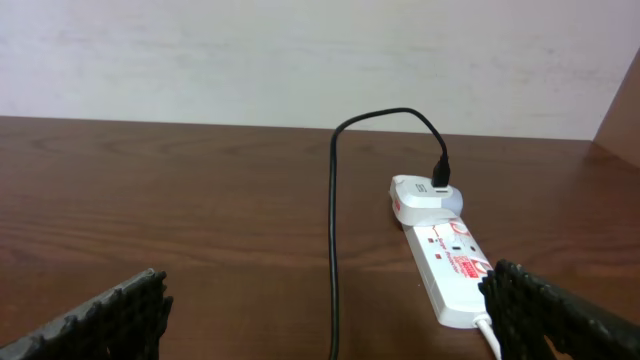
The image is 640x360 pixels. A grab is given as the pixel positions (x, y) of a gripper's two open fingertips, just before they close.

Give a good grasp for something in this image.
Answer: [[305, 300], [363, 304]]

